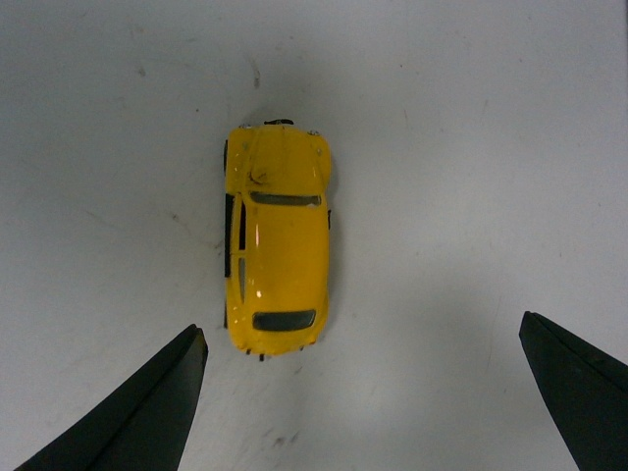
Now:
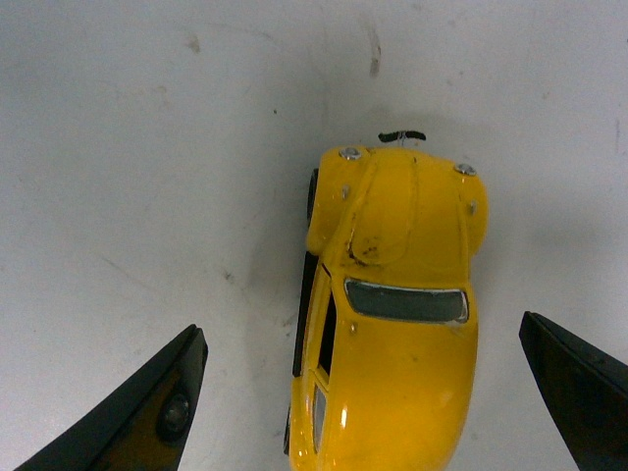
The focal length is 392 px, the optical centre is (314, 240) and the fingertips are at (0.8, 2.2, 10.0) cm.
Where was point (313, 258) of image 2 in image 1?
[230, 197]
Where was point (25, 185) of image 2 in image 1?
[24, 164]
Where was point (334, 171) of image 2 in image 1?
[237, 136]
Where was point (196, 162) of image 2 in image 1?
[148, 144]
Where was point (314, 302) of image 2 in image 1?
[233, 217]
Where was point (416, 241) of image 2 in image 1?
[288, 169]
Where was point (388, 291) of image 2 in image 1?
[274, 196]
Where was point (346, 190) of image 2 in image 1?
[245, 145]
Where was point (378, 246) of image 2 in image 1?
[266, 173]
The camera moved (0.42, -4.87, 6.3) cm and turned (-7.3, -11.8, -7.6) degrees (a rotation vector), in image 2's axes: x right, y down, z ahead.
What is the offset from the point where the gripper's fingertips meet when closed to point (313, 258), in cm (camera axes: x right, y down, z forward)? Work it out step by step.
Same point in image 1: (230, 197)
Lens distortion: small
Without the rotation = (230, 197) rotated by (7.3, 11.8, 7.6) degrees = (321, 141)
Shift in y = 141 - 258 = -117 px
Pixels from centre = 141 - 240 = -99 px
Depth = (focal length · move down - pixels from centre · move ahead) / shift = (392 · (-4.87) - (-99) · 6.3) / (-117) = (-1909.04 - (-623.7)) / (-117) = -1285.34 / (-117) = 11.0 cm
Right of the camera = (x - centre x) · depth / focal length = (313 - 314) · 11.0 / 392 = 0.0 cm
Down from the camera = (y - centre y) · depth / focal length = (258 - 240) · 11.0 / 392 = 0.5 cm
Offset = (right, down, depth) - fingertips = (0.0, 0.5, 11.0) - (0.8, 2.2, 10.0) = (-0.8, -1.7, 1.0) cm
Between the fingers? no
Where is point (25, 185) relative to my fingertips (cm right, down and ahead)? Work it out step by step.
Same point in image 1: (24, 164)
Lens distortion: small
Without the rotation = (24, 164) rotated by (7.3, 11.8, 7.6) degrees = (140, 93)
Shift in x = 140 - 25 = 115 px
Pixels from centre = 140 - 314 = -174 px
Depth = (focal length · move right - pixels from centre · move ahead) / shift = (392 · 0.42 - (-174) · 6.3) / 115 = (164.64 - (-1096.2)) / 115 = 1260.84 / 115 = 11.0 cm
Right of the camera = (x - centre x) · depth / focal length = (25 - 314) · 11.0 / 392 = -8.1 cm
Down from the camera = (y - centre y) · depth / focal length = (185 - 240) · 11.0 / 392 = -1.5 cm
Offset = (right, down, depth) - fingertips = (-8.1, -1.5, 11.0) - (0.8, 2.2, 10.0) = (-8.9, -3.7, 1.0) cm
Between the fingers? no
